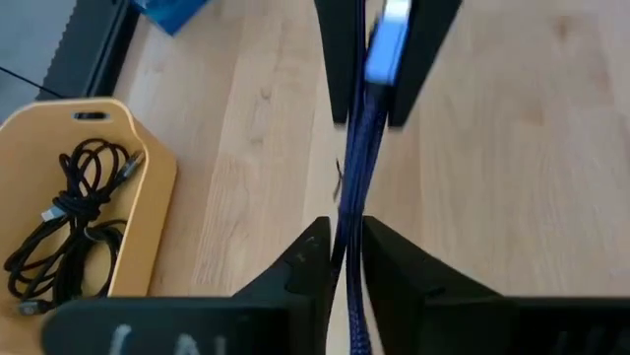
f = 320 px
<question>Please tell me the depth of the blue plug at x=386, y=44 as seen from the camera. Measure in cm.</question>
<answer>9.0 centimeters</answer>
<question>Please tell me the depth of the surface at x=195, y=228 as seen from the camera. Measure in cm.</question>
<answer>28.9 centimeters</answer>
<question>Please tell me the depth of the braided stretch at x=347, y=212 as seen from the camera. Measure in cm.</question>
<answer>9.8 centimeters</answer>
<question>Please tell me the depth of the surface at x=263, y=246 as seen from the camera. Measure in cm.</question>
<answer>26.6 centimeters</answer>
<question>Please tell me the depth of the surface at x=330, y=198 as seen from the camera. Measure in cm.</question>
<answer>26.5 centimeters</answer>
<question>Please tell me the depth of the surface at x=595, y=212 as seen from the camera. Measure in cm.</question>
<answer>21.3 centimeters</answer>
